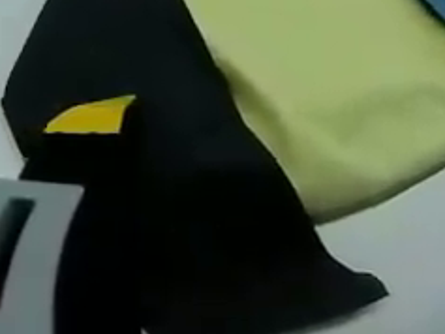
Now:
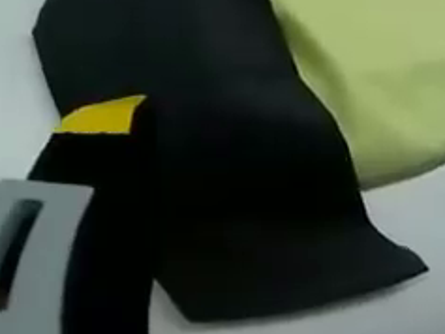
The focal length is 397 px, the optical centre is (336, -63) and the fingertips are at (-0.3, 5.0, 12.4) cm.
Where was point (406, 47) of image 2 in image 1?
[354, 82]
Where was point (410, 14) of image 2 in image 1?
[359, 47]
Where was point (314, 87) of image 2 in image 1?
[257, 131]
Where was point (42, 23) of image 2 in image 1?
[9, 93]
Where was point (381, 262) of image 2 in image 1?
[342, 289]
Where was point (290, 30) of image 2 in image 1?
[230, 79]
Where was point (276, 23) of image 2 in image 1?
[217, 72]
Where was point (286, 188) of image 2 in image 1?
[237, 226]
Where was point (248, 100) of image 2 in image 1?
[194, 150]
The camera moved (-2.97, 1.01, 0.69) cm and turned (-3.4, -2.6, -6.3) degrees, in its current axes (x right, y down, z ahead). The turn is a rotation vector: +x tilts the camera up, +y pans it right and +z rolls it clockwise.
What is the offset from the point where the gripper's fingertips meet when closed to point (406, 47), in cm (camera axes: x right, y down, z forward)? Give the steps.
Match in image 1: (354, 82)
Lens distortion: small
With the camera's turn undone = (354, 82) rotated by (3.4, 2.6, 6.3) degrees = (357, 58)
Parallax in x = 357 - 406 = -49 px
Pixels from centre = 357 - 336 = 21 px
Depth = (focal length × move right - pixels from centre × move ahead) / parallax = (397 × (-2.97) - 21 × 0.69) / (-49) = (-1179.09 - 14.49) / (-49) = -1193.58 / (-49) = 24.4 cm
Right of the camera ≈ 4.4 cm
Down from the camera ≈ 7.0 cm
From the fingertips = (right, down, depth) - fingertips = (4.4, 7.0, 24.4) - (-0.3, 5.0, 12.4) = (4.7, 2.0, 12.0) cm
Would the fingertips close on that exact spot? no
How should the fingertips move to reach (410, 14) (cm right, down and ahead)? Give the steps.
Match in image 1: (359, 47)
Lens distortion: small
With the camera's turn undone = (359, 47) rotated by (3.4, 2.6, 6.3) degrees = (366, 25)
Parallax in x = 366 - 410 = -44 px
Pixels from centre = 366 - 336 = 30 px
Depth = (focal length × move right - pixels from centre × move ahead) / parallax = (397 × (-2.97) - 30 × 0.69) / (-44) = (-1179.09 - 20.7) / (-44) = -1199.79 / (-44) = 27.3 cm
Right of the camera ≈ 5.2 cm
Down from the camera ≈ 5.4 cm
From the fingertips = (right, down, depth) - fingertips = (5.2, 5.4, 27.3) - (-0.3, 5.0, 12.4) = (5.5, 0.4, 14.9) cm
Would the fingertips close on that exact spot? no
